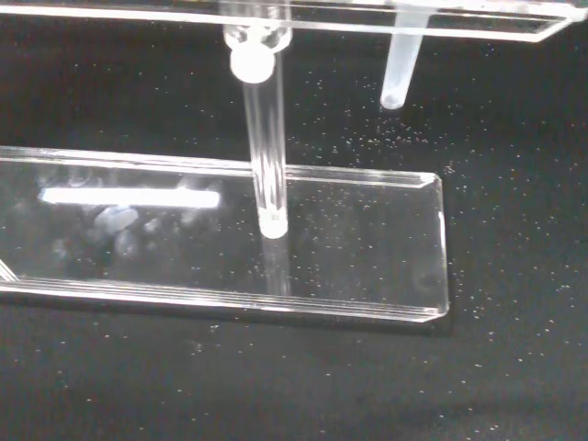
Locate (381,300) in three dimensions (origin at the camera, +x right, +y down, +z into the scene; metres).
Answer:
(0.047, 0.044, 0.309)

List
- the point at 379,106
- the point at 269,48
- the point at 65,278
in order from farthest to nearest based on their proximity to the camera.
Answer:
the point at 379,106
the point at 65,278
the point at 269,48

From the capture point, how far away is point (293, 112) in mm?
393

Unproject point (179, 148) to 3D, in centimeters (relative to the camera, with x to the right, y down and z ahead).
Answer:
(-7.8, -4.9, 37.5)

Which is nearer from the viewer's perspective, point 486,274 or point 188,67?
point 486,274

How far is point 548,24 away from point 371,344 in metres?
0.19

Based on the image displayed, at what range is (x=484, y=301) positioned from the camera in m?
0.31

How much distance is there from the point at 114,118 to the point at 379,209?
0.19 metres

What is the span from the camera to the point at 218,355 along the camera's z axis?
11.64 inches

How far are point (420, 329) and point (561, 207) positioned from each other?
12.5 centimetres

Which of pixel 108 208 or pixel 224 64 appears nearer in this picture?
pixel 108 208

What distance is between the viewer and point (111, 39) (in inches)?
17.05

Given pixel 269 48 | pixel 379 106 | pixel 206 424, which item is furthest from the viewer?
pixel 379 106

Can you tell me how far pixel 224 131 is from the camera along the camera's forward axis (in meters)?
0.38

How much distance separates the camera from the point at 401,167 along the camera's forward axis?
365 mm

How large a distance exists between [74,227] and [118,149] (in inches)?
2.59

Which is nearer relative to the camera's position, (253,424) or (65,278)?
(253,424)

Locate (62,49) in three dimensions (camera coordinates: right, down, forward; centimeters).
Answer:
(-17.6, -13.0, 42.7)

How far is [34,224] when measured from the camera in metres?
0.34

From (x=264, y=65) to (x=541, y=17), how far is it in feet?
0.28

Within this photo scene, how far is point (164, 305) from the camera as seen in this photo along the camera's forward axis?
1.019ft

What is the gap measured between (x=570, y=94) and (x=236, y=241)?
260 millimetres

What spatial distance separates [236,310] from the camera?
309 mm
